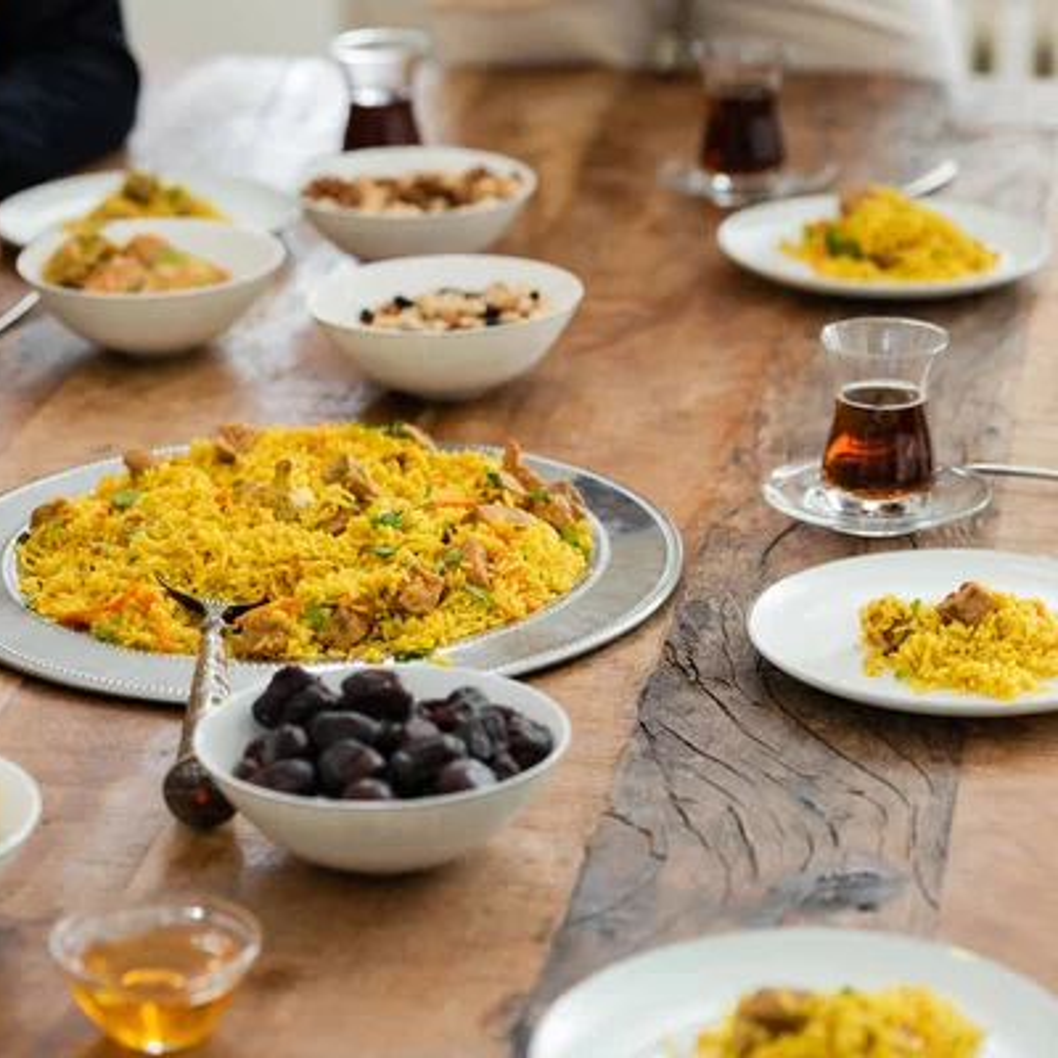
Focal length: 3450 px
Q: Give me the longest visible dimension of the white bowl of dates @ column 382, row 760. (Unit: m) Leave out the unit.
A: 0.15
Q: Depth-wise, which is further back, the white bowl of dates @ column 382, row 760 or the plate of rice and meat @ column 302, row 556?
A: plate of rice and meat
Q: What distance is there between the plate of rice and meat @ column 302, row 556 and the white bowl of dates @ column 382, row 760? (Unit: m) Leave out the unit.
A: 0.29
